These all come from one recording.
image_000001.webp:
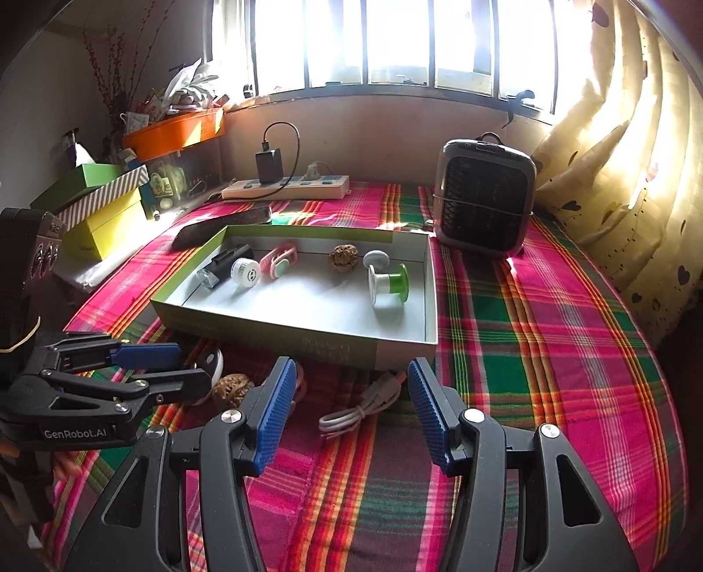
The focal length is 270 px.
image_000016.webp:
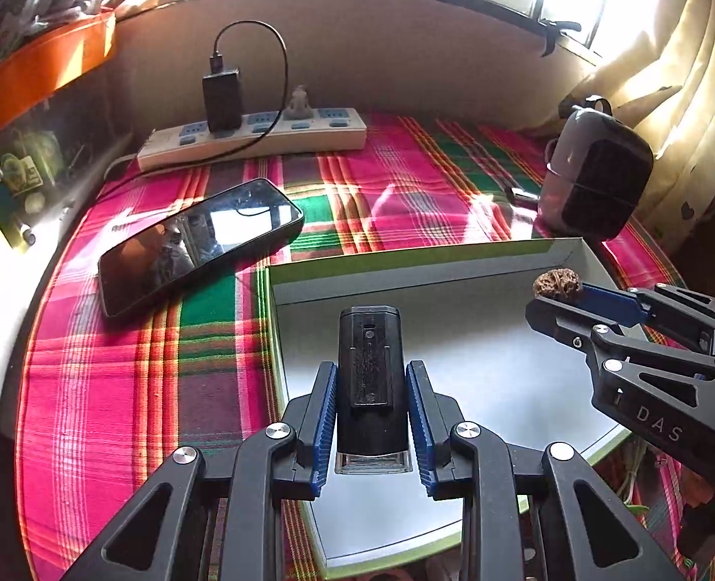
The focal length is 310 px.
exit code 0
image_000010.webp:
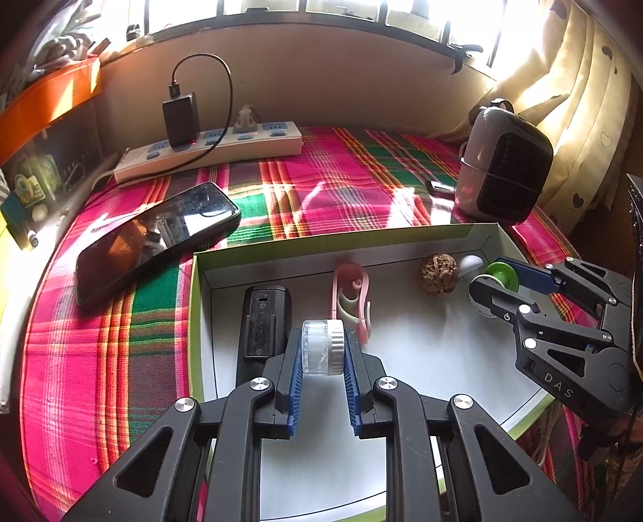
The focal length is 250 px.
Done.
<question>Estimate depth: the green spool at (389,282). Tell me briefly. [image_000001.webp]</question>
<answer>About 8.5 inches.</answer>
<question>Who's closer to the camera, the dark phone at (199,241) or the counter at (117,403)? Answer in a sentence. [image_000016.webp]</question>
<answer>That's the counter.</answer>
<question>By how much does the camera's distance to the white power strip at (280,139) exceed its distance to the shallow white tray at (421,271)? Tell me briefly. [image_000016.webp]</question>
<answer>3.8 inches farther.</answer>
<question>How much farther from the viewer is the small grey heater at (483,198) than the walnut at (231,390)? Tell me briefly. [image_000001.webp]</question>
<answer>Roughly 4.1 inches farther from the camera.</answer>
